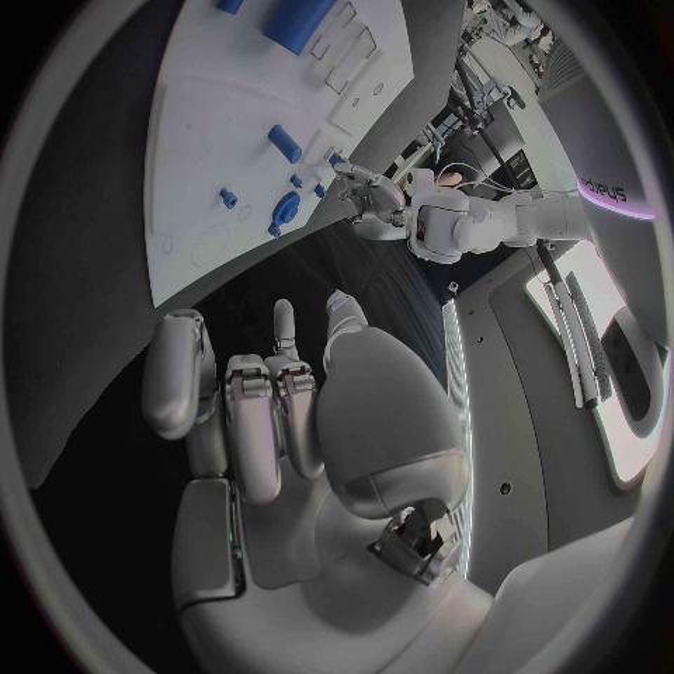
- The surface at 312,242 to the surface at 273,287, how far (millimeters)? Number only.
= 428
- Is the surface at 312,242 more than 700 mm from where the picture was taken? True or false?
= True.
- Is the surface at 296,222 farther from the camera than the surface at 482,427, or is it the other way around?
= surface at 482,427
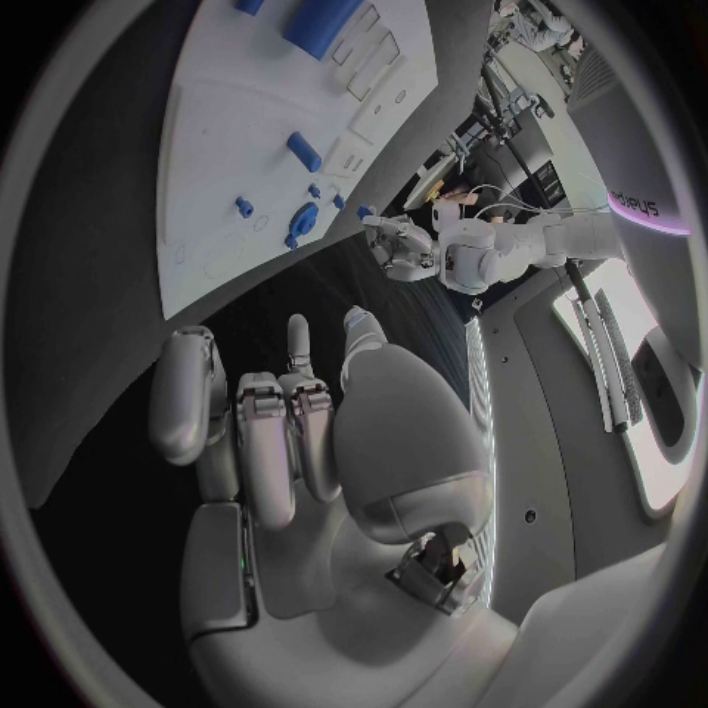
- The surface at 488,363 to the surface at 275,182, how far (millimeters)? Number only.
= 2482
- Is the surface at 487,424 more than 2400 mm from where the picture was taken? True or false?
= False.
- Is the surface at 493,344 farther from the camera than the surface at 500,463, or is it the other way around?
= surface at 493,344
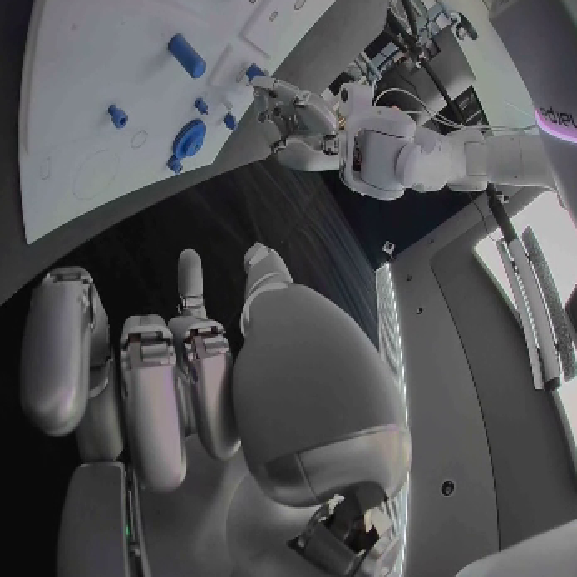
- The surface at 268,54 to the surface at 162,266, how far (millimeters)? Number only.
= 528
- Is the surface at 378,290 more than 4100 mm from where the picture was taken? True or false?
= False.
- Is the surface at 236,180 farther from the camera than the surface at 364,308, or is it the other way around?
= surface at 364,308
